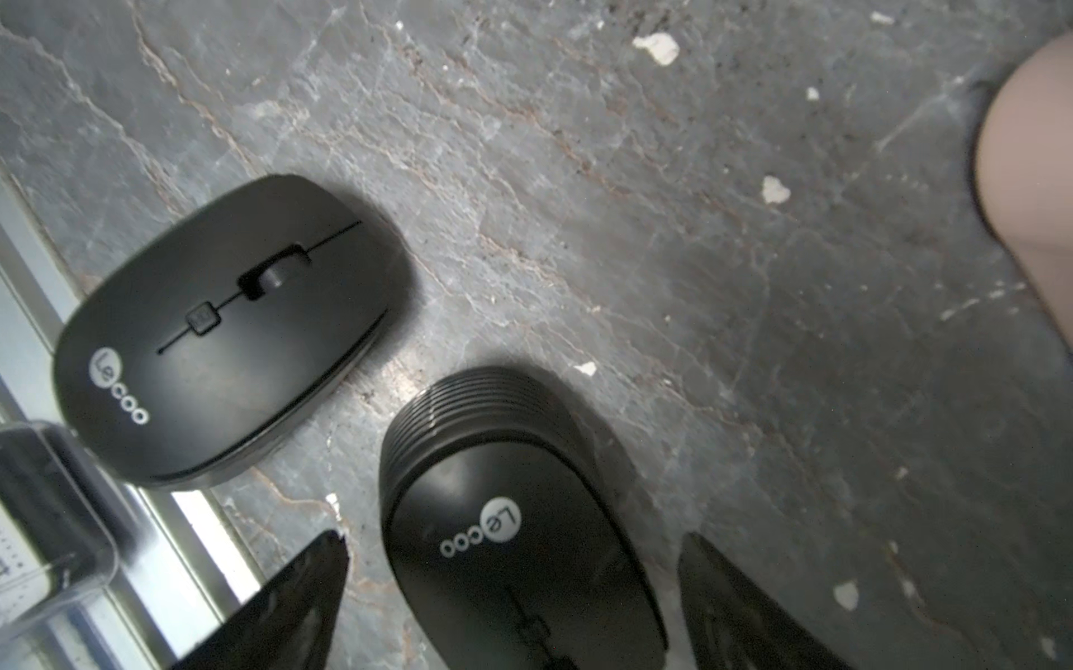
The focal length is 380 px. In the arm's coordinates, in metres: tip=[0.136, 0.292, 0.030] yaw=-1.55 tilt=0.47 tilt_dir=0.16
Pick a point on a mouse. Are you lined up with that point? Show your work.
Mouse: at (221, 333)
Spot straight below the gripper: (518, 549)
Offset right in the image ≈ -0.074 m
Offset up in the image ≈ 0.051 m
Image right, in the arm's axes = (cos(yaw), sin(yaw)) = (cos(-1.55), sin(-1.55)) = (0.021, -1.000)
Image up, in the arm's axes = (-sin(yaw), cos(yaw)) = (1.000, 0.021)
Move = offset right × image right + offset up × image up = -0.074 × (0.021, -1.000) + 0.051 × (1.000, 0.021) = (0.049, 0.075) m
New position = tip + move = (0.136, 0.292) + (0.049, 0.075) = (0.185, 0.367) m
Length of the move = √(0.049² + 0.075²) = 0.090 m
Lined up (within 0.02 m)? 0.090 ≥ 0.02, so no
